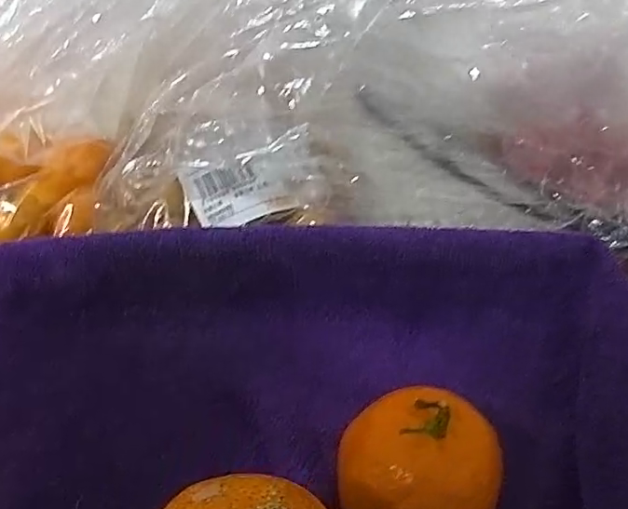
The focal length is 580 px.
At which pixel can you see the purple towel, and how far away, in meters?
(215,332), 0.198 meters

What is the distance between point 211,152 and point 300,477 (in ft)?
0.417

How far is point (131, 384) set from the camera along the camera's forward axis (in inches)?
7.30

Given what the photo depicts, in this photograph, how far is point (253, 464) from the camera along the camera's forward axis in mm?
159

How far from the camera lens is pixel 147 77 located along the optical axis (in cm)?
24.7

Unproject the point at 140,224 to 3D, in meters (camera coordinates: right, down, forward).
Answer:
(-0.067, -0.013, 0.218)

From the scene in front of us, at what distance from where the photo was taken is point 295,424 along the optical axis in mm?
169

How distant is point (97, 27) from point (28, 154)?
71 millimetres

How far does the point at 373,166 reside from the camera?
0.211 m

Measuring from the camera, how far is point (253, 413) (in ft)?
0.569

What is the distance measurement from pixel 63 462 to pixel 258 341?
77 mm

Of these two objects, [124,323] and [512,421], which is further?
[124,323]

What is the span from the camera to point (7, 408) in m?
0.180

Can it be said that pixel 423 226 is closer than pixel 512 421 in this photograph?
No

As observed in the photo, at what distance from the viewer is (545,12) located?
0.516 feet

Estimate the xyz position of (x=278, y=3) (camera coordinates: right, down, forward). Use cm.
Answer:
(-1.0, -9.4, 19.8)

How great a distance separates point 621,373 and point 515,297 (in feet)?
0.147

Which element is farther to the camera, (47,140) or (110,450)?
(47,140)
